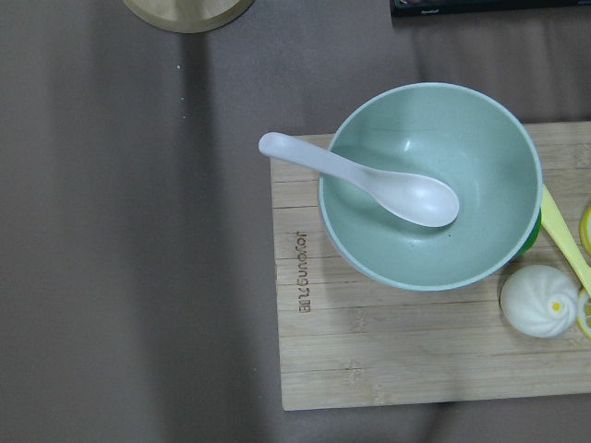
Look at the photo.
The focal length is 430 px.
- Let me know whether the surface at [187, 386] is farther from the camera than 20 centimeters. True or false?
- True
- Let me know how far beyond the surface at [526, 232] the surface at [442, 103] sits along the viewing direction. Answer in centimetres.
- Roughly 3.9 centimeters farther from the camera.
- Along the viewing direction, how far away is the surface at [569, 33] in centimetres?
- About 39.5 centimeters.
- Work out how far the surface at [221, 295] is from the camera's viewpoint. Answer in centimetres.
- 38.2 centimeters or so.
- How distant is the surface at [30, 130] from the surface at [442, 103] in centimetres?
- Straight line: 35.6 centimeters.
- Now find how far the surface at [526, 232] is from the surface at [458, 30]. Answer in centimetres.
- Straight line: 23.3 centimeters.
